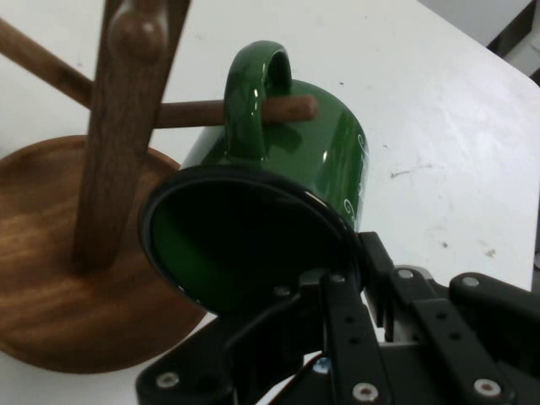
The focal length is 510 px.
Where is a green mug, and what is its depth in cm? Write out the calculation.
Pixel: (259, 208)
Opposite edges: (205, 306), (334, 97)
Span in pixels = sqrt((334 - 205)**2 + (306 - 97)**2) = 246 px
True span ~ 10.2 cm
Distance from the camera = focal length * true span / span in pixels = 510 * 10.2 / 246 = 21.1 cm
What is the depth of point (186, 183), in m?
0.163
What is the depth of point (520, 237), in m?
0.445
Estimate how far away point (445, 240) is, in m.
0.407
